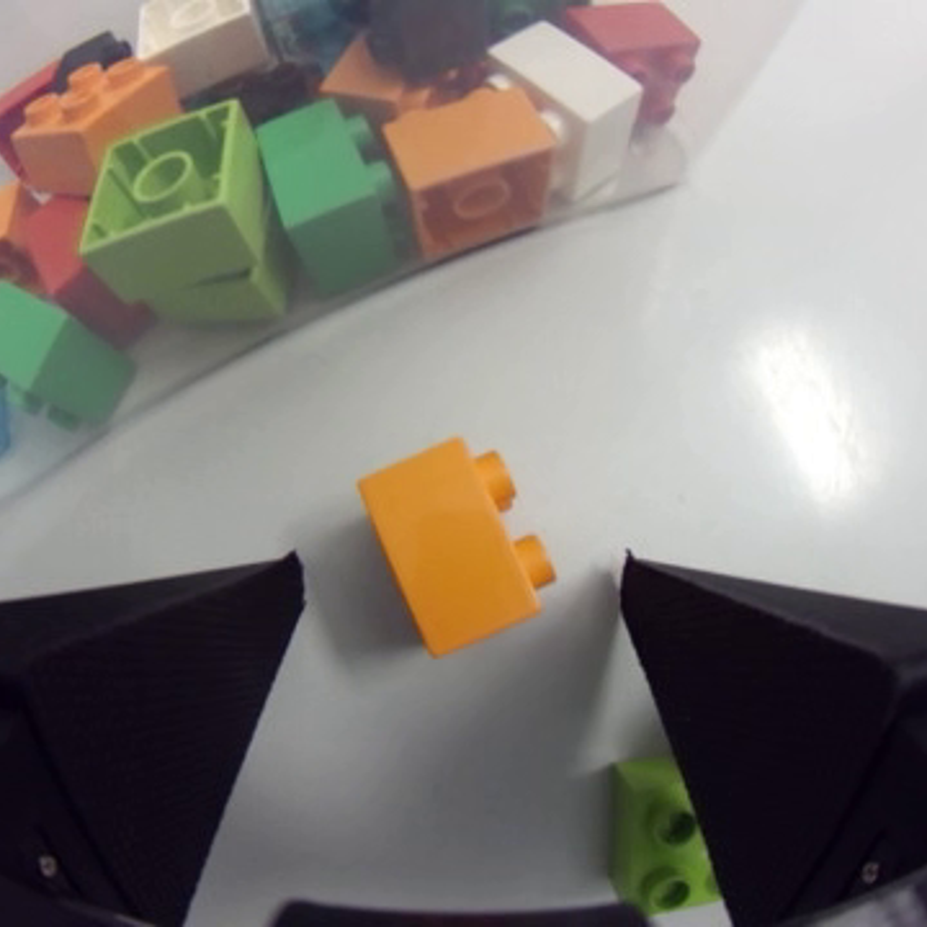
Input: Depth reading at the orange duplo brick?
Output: roughly 9.0 centimetres
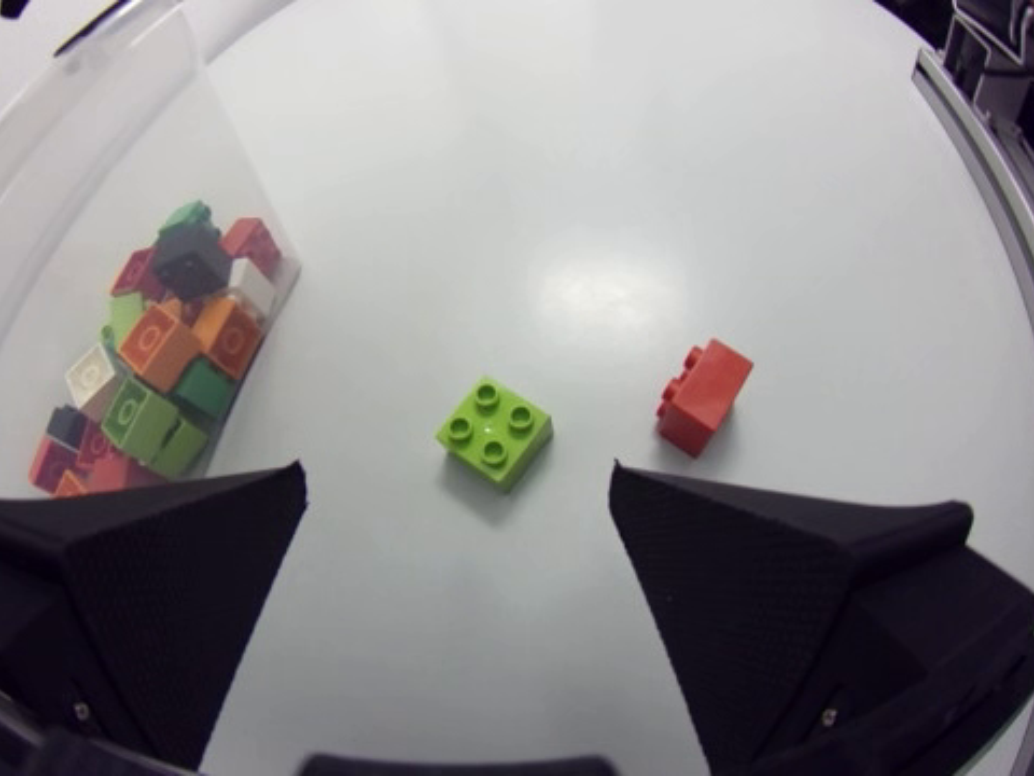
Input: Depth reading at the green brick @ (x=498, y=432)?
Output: roughly 17.6 centimetres
